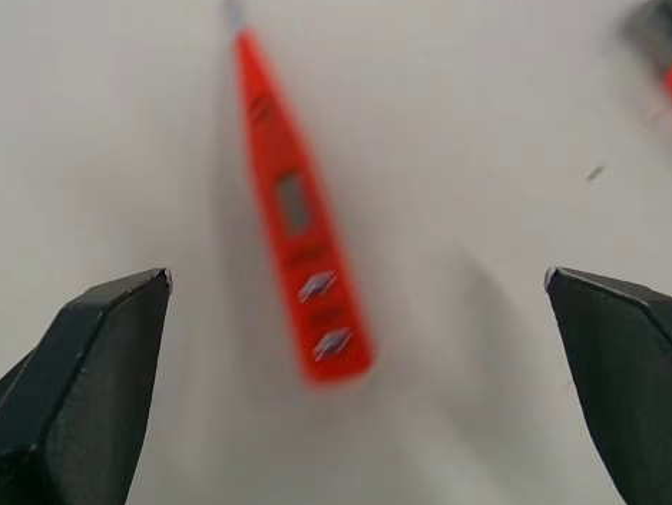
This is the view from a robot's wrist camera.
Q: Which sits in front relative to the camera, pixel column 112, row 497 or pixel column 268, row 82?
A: pixel column 112, row 497
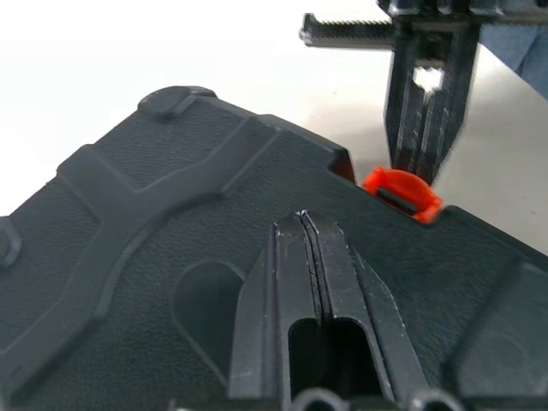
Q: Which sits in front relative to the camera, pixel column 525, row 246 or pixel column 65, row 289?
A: pixel column 525, row 246
